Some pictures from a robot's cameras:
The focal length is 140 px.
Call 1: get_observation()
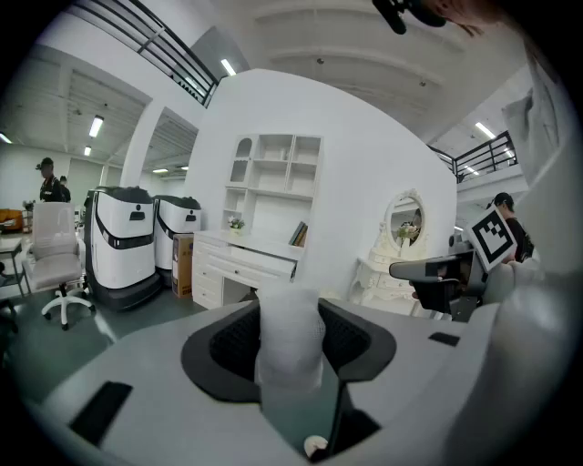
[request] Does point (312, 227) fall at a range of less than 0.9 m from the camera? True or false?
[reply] False.
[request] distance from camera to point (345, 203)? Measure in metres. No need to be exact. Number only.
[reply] 1.4
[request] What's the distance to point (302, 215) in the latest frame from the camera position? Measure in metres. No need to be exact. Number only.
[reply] 1.5
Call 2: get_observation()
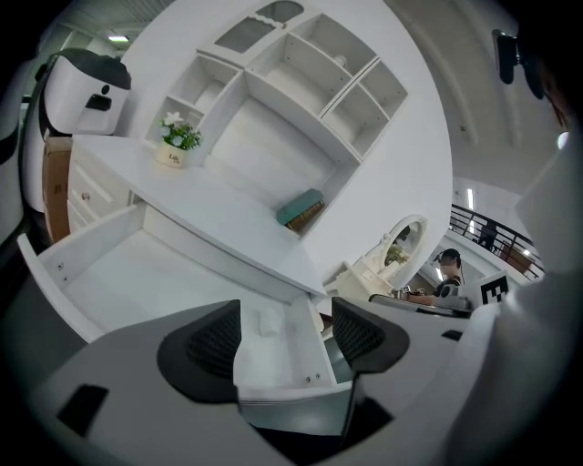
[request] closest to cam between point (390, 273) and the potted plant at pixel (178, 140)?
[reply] potted plant at pixel (178, 140)
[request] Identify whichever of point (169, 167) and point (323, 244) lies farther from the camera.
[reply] point (323, 244)
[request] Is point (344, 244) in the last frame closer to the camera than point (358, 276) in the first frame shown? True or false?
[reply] True.
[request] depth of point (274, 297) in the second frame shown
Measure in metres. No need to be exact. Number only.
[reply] 0.4
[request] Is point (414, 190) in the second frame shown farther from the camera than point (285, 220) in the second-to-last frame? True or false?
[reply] False.
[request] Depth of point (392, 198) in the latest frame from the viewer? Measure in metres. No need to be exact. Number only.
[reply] 1.0
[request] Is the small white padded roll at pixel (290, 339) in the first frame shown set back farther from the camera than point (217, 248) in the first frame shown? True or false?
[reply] False.
